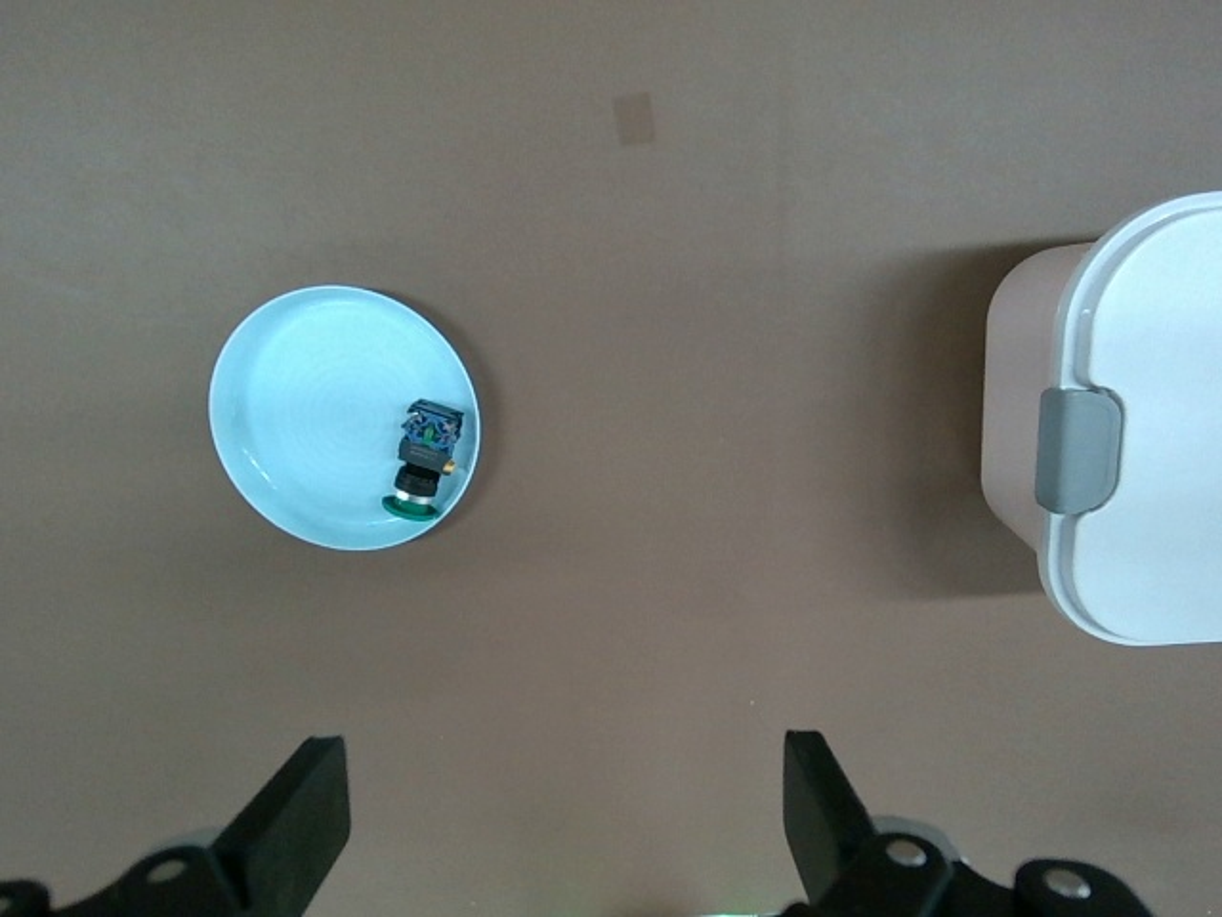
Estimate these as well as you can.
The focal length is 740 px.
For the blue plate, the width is eighteen centimetres.
